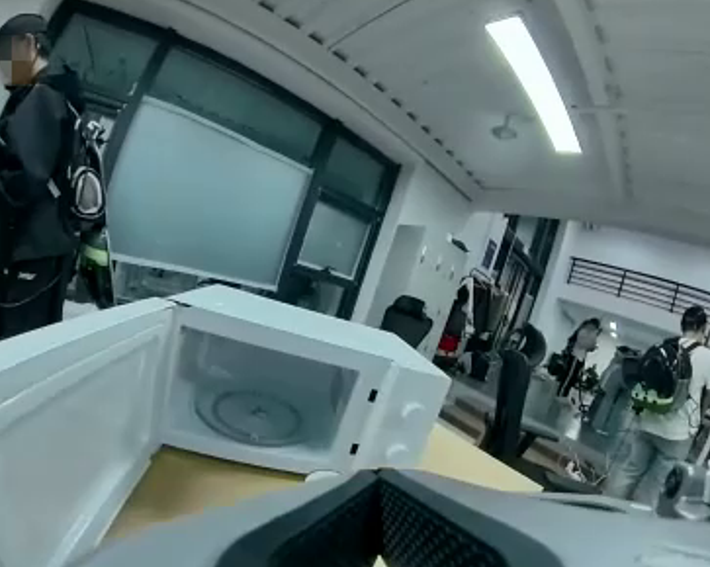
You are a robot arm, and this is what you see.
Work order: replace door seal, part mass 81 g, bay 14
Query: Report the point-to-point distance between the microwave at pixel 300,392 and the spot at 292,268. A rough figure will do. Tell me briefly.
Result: Around 2.3 metres, point to point.
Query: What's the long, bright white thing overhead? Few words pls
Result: a ceiling light
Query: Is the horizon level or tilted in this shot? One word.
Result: Tilted
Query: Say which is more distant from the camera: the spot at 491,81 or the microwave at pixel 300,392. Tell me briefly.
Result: The spot at 491,81 is the farther one.
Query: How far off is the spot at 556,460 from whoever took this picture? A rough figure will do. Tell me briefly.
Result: Looks like 2.1 metres.
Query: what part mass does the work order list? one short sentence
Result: The work order lists a part mass of 81 g.
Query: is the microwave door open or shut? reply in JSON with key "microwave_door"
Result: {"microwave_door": "open"}
